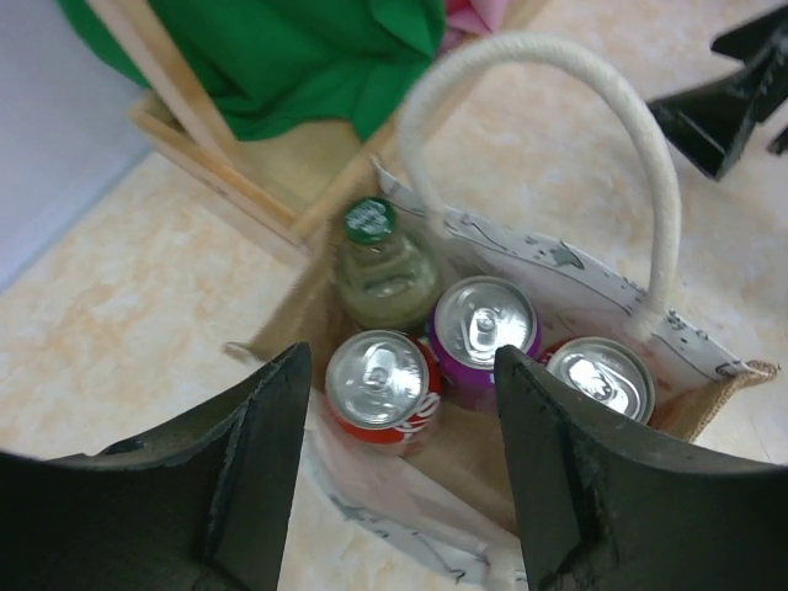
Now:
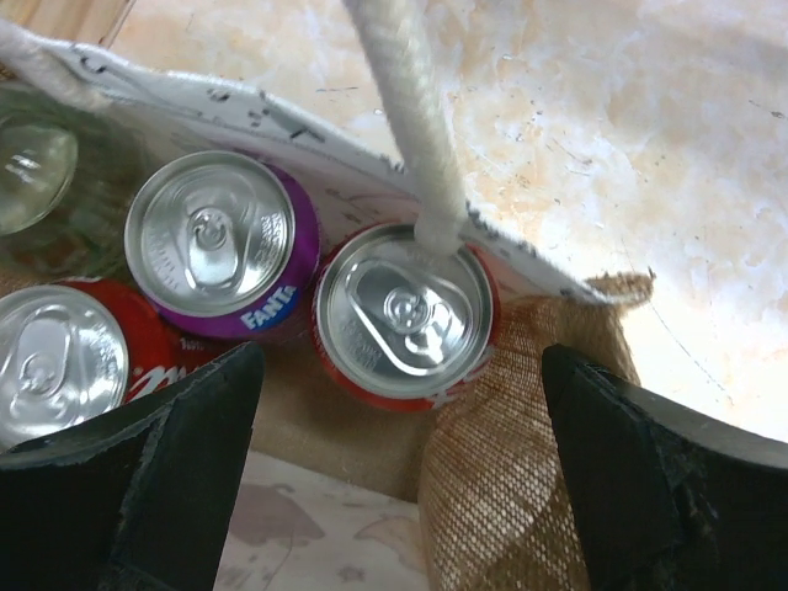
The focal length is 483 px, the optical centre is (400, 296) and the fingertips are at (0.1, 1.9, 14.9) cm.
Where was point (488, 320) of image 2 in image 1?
[649, 409]
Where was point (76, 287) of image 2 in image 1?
[404, 335]
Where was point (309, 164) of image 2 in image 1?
[551, 285]
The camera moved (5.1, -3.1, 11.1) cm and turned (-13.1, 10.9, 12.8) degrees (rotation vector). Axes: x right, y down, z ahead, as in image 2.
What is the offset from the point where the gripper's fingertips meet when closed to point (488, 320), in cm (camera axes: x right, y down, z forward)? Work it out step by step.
Same point in image 1: (649, 409)
Lens distortion: small
Without the rotation = (649, 409) rotated by (13.1, -10.9, -12.8) degrees = (545, 250)
Disparity in y = 250 - 320 = -70 px
Pixels from centre = 250 - 296 = -46 px
Depth = (focal length * move down - pixels from centre * move ahead) / disparity = (483 * (-3.1) - (-46) * 11.1) / (-70) = (-1497.3 - (-510.6)) / (-70) = -986.7 / (-70) = 14.1 cm
Right of the camera = (x - centre x) * depth / focal length = (488 - 400) * 14.1 / 483 = 2.6 cm
Down from the camera = (y - centre y) * depth / focal length = (320 - 296) * 14.1 / 483 = 0.7 cm
From the fingertips = (right, down, depth) - fingertips = (2.6, 0.7, 14.1) - (0.1, 1.9, 14.9) = (2.5, -1.2, -0.8) cm
Between the fingers? maybe
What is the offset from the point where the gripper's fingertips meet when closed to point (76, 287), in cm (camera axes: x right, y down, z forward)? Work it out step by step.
Same point in image 1: (404, 335)
Lens distortion: small
Without the rotation = (404, 335) rotated by (13.1, -10.9, -12.8) degrees = (307, 233)
Disparity in x = 307 - 76 = 231 px
Pixels from centre = 307 - 400 = -93 px
Depth = (focal length * move right - pixels from centre * move ahead) / disparity = (483 * 5.1 - (-93) * 11.1) / 231 = (2463.3 - (-1032.3)) / 231 = 3495.6 / 231 = 15.1 cm
Right of the camera ~ -10.3 cm
Down from the camera ~ -0.3 cm
From the fingertips = (right, down, depth) - fingertips = (-10.3, -0.3, 15.1) - (0.1, 1.9, 14.9) = (-10.4, -2.2, 0.2) cm
Between the fingers? no
